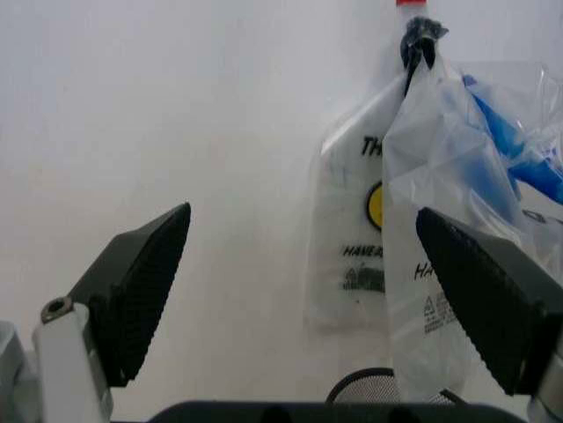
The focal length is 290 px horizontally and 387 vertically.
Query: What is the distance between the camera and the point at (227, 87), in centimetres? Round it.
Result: 48 cm
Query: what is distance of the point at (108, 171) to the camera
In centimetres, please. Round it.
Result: 49 cm
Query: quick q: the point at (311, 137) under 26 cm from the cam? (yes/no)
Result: No
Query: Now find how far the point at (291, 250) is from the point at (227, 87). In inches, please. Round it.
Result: 10 in
